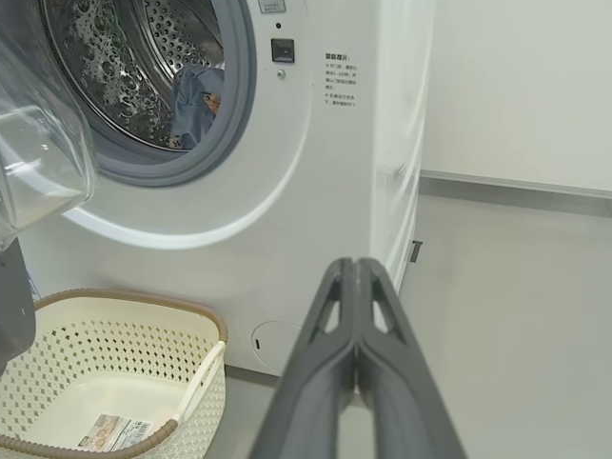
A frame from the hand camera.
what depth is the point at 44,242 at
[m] about 0.669 metres
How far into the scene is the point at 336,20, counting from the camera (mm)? about 414 millimetres
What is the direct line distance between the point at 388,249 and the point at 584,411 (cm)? about 37.0 centimetres
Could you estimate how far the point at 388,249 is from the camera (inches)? about 24.9 inches
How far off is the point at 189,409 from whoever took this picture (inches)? about 19.2 inches
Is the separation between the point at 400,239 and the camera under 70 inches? yes
